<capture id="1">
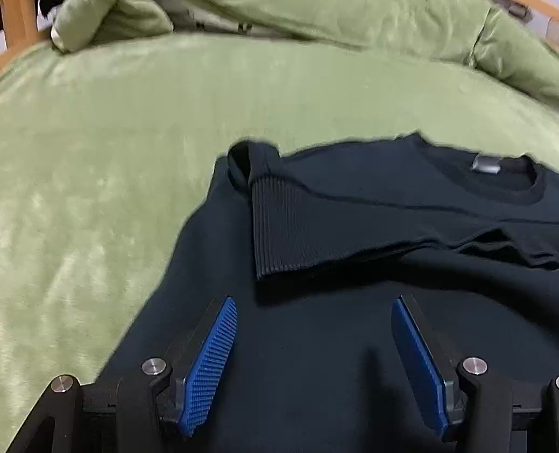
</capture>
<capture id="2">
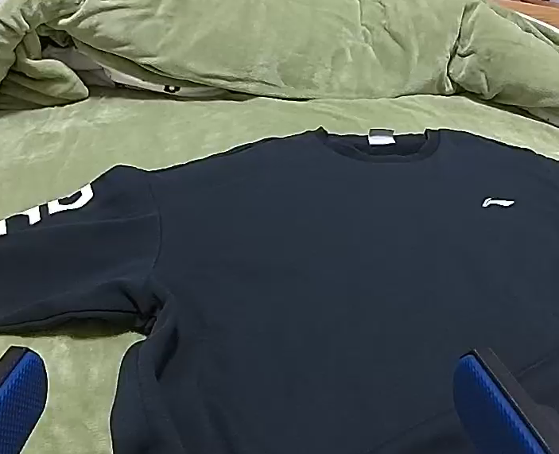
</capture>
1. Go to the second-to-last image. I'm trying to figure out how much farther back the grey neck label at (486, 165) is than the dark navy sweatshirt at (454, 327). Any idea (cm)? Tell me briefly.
16.6 centimeters farther.
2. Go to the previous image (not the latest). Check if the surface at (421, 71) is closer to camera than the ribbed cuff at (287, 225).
no
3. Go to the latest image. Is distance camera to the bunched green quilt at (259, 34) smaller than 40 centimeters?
no
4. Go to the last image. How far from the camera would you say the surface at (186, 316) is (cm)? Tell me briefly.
38.4 centimeters.
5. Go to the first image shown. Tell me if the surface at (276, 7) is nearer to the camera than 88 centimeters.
yes
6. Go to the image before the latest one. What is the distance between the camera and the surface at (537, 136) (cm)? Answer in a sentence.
It's about 39.8 centimeters away.
